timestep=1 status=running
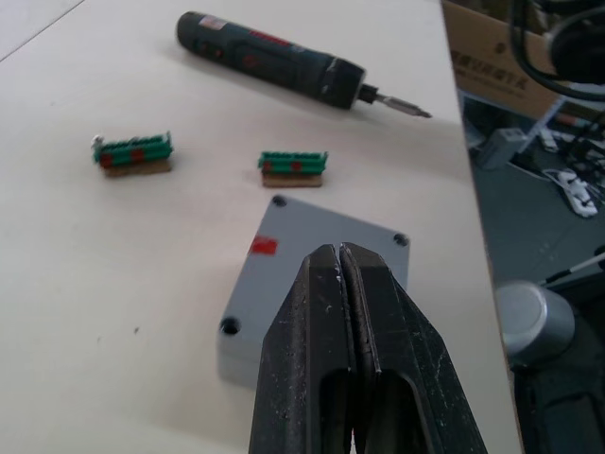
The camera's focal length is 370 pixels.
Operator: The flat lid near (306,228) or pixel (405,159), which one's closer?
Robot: the flat lid near (306,228)
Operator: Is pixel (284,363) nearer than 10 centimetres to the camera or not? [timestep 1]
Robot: yes
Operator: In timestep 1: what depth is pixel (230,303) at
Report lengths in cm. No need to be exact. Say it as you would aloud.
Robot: fifteen centimetres
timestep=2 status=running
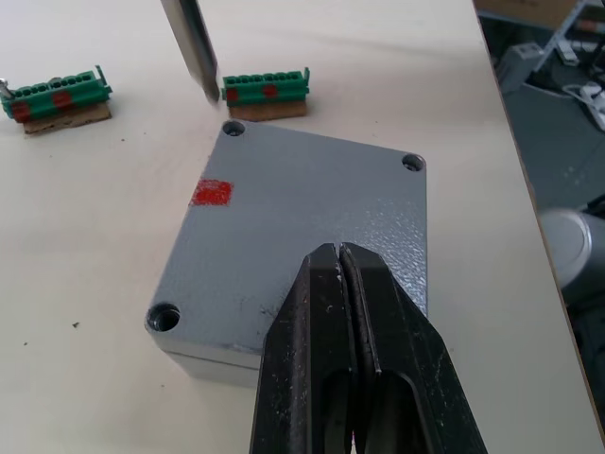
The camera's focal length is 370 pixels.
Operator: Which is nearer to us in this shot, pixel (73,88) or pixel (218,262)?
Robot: pixel (218,262)
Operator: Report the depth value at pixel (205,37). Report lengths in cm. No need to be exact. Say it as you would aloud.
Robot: ten centimetres
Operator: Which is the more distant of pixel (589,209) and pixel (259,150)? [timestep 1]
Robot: pixel (589,209)
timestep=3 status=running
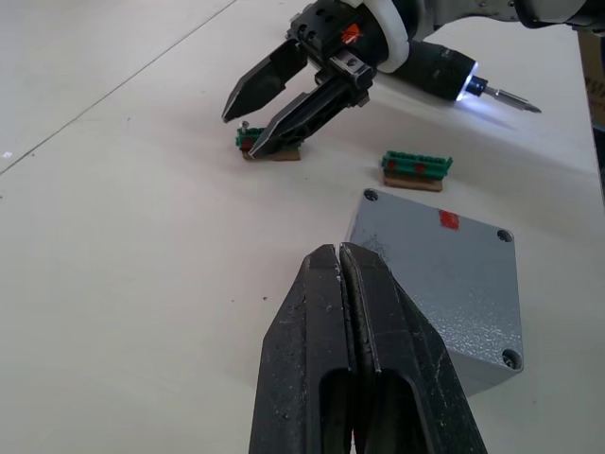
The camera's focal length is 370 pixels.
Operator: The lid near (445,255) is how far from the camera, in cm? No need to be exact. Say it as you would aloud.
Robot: seventeen centimetres
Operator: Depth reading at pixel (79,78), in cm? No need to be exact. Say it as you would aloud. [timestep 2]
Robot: nineteen centimetres
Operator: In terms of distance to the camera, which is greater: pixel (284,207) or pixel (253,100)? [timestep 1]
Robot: pixel (253,100)
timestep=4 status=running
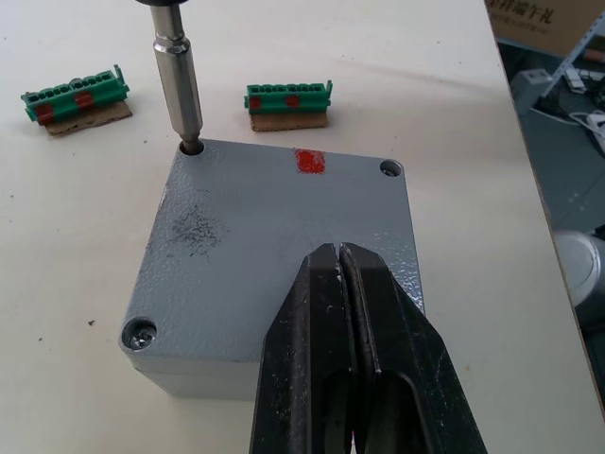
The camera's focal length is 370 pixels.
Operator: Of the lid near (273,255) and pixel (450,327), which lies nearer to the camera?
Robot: the lid near (273,255)
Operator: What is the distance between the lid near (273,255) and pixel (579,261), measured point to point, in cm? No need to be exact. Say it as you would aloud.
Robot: thirty-two centimetres
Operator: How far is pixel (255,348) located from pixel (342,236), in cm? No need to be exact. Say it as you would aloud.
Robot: four centimetres
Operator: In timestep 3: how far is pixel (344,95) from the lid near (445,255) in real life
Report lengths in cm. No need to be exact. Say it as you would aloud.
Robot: thirteen centimetres
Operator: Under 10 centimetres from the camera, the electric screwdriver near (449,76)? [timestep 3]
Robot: no
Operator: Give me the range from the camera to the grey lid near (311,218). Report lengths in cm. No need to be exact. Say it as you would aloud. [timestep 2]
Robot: eleven centimetres
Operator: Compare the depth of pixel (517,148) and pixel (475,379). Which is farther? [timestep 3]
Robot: pixel (517,148)
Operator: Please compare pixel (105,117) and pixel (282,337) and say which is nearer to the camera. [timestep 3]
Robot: pixel (282,337)
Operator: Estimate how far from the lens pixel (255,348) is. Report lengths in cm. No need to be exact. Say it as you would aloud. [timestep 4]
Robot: nine centimetres
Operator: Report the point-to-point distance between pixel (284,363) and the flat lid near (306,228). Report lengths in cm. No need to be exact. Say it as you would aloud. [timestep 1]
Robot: twelve centimetres
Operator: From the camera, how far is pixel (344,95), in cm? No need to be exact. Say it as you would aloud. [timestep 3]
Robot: twenty-four centimetres
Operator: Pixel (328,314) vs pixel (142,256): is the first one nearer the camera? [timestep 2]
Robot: yes
